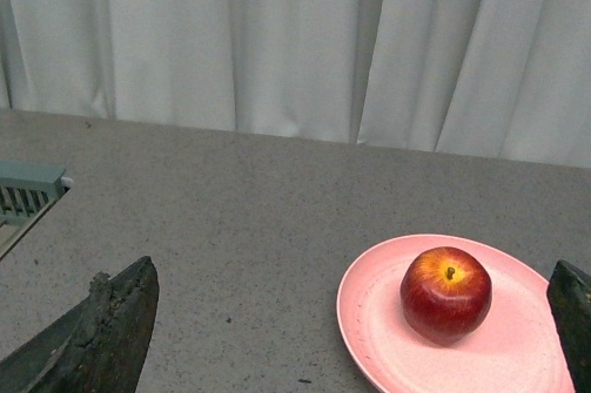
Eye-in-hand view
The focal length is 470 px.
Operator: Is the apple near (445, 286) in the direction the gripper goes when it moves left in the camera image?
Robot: No
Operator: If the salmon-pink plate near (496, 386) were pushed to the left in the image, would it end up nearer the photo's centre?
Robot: Yes
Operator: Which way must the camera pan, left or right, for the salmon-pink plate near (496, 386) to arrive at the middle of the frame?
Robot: Right
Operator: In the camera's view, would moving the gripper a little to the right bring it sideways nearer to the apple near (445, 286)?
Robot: Yes
